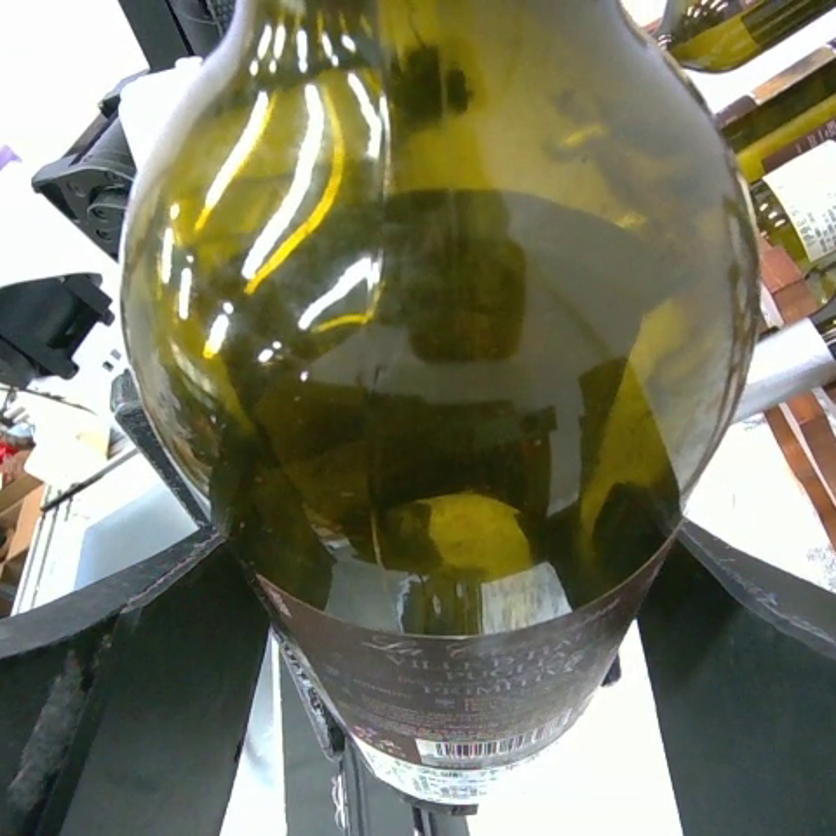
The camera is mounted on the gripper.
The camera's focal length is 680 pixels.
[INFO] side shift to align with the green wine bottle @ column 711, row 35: Right by 6.7 inches.
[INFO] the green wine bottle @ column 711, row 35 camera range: 17.4 inches.
